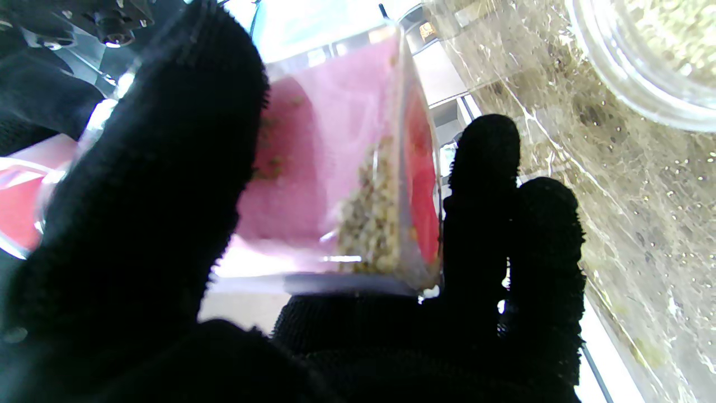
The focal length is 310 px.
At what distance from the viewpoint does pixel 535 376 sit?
9.0cm

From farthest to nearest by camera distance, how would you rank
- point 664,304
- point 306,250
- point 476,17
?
point 476,17 → point 664,304 → point 306,250

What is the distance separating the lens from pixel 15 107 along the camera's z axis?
133mm

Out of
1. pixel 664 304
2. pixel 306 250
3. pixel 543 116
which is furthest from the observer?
pixel 543 116

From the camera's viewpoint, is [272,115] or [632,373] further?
[632,373]

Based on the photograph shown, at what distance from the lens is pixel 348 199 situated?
77mm

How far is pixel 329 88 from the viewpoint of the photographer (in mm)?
84

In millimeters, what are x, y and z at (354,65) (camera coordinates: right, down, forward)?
(-2, -38, 83)

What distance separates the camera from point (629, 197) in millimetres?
255

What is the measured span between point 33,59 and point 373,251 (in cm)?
19.5

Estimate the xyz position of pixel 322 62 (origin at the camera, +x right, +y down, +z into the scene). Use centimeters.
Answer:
(-1.1, -4.0, 8.6)

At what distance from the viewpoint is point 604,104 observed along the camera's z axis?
239mm

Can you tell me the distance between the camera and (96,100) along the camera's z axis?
0.469 feet

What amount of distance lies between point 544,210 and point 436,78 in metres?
0.901

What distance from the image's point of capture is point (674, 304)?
0.821ft

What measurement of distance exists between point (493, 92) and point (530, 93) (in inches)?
4.96

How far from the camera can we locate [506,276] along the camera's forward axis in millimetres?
108

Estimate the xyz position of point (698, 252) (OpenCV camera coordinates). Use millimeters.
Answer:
(229, 32, 204)

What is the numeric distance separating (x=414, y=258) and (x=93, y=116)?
0.529 ft

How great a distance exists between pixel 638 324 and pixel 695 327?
95mm

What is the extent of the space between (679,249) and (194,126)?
1.034ft

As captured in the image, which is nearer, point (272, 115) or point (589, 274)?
point (272, 115)

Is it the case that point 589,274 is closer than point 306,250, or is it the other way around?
point 306,250
